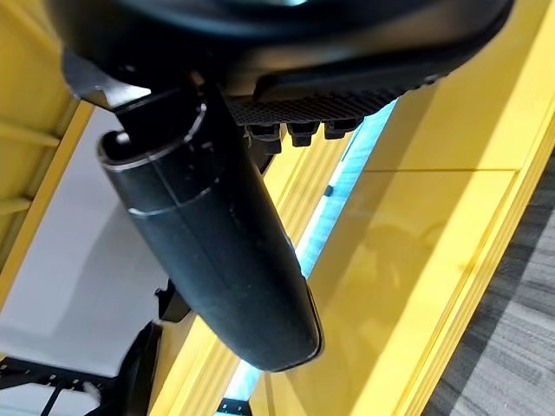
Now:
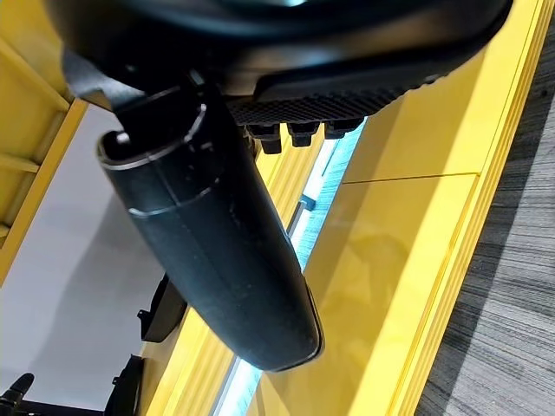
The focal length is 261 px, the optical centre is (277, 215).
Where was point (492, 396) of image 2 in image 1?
[505, 399]
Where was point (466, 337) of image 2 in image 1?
[484, 338]
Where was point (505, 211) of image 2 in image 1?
[539, 211]
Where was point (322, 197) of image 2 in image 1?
[341, 183]
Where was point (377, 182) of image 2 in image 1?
[403, 172]
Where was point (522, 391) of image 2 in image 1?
[537, 397]
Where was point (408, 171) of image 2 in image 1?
[438, 162]
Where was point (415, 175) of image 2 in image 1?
[446, 167]
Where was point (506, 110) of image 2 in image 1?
[554, 102]
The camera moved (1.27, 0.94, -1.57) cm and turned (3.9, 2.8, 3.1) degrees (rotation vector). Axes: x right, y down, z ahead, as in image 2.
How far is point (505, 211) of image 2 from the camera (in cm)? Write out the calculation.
Match in image 1: (539, 211)
Lens distortion: small
Without the rotation = (539, 211) rotated by (-3.9, -2.8, -3.1) degrees = (514, 215)
Shift in x = 514 - 505 = 9 px, too small to triangulate
Estimated depth ≈ 65.8 cm
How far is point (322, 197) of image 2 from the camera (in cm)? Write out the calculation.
Match in image 1: (341, 183)
Lens distortion: small
Without the rotation = (341, 183) rotated by (-3.9, -2.8, -3.1) degrees = (326, 198)
Shift in x = 326 - 322 = 4 px, too small to triangulate
Estimated depth ≈ 95.2 cm
